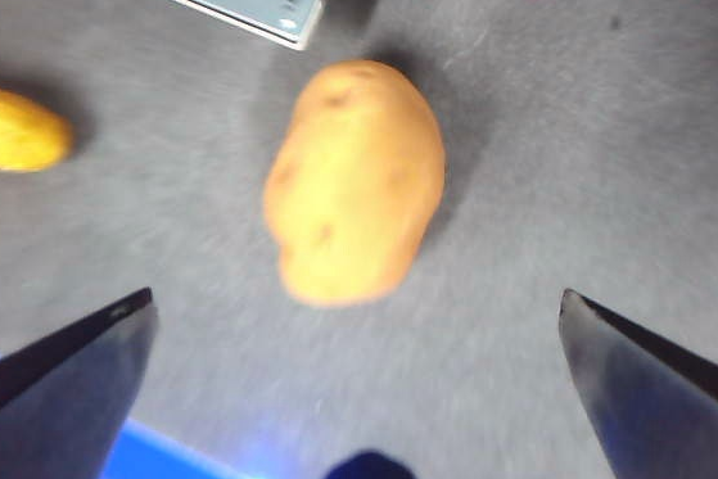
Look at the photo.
**What gripper opening do I need for the potato seen at (355, 184)? (in inches) Return JSON.**
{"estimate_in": 2.4}

**Find the depth of the potato seen at (355, 184). (in inches) Return JSON.**
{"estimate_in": 7.8}

**The potato seen at (355, 184) length? (in inches) Return JSON.**
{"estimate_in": 3.6}

